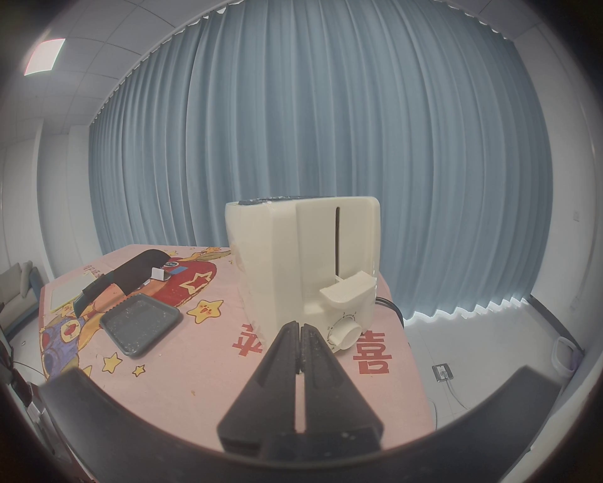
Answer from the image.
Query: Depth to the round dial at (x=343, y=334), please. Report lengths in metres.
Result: around 0.132 meters
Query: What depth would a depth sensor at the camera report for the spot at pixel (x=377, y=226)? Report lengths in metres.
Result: around 0.143 meters
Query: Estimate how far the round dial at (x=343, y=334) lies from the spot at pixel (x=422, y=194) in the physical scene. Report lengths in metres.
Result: around 1.002 meters
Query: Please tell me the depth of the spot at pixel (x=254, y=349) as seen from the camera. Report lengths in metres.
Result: around 0.167 meters
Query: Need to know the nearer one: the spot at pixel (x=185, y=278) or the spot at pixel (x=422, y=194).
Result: the spot at pixel (x=185, y=278)
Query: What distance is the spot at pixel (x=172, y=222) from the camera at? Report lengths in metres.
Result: around 1.149 meters
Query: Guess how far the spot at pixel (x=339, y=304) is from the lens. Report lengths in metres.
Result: around 0.109 meters
